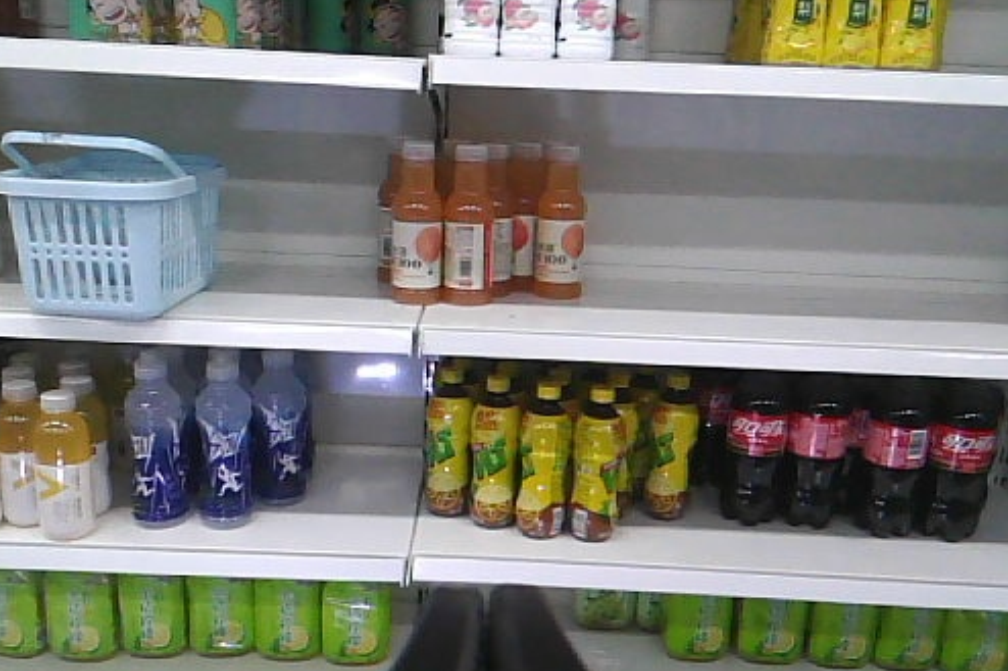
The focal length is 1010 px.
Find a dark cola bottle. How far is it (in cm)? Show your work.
Location: (760, 410)
Opposite edges: (726, 446), (781, 450)
Span in the image = sqrt((781 - 726)**2 + (450 - 446)**2) = 55 px
True span ~ 7.1 cm
Depth = focal length * true span / span in the image = 1010 * 7.1 / 55 = 130.4 cm
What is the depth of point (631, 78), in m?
1.06
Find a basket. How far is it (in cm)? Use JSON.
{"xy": [115, 221], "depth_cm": 109.2}
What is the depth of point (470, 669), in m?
0.10
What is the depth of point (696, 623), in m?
1.49
